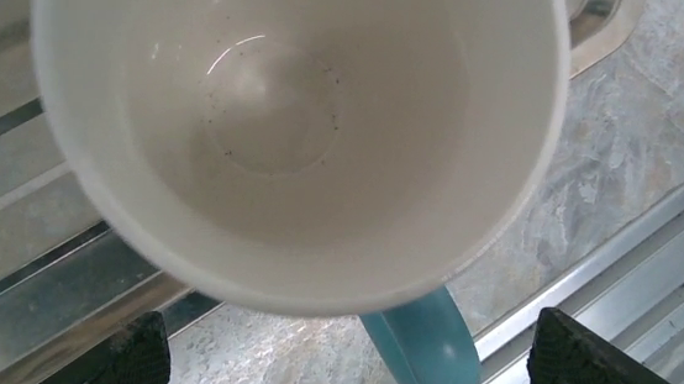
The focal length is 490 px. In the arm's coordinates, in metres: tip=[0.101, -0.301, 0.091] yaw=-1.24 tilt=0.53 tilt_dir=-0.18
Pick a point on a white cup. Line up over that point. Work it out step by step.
White cup: at (304, 69)
Going straight down, the gripper lands at: (286, 256)
Offset right in the image ≈ 0.002 m
Offset up in the image ≈ 0.062 m
Image right, in the arm's axes = (cos(yaw), sin(yaw)) = (cos(-1.24), sin(-1.24)) = (0.325, -0.946)
Image up, in the arm's axes = (-sin(yaw), cos(yaw)) = (0.946, 0.325)
Move = offset right × image right + offset up × image up = 0.002 × (0.325, -0.946) + 0.062 × (0.946, 0.325) = (0.059, 0.018) m
Target = tip + move = (0.101, -0.301) + (0.059, 0.018) = (0.160, -0.283) m
Distance to move = √(0.059² + 0.018²) = 0.062 m
Lined up before the move (within 0.02 m)? 0.062 ≥ 0.02, so no
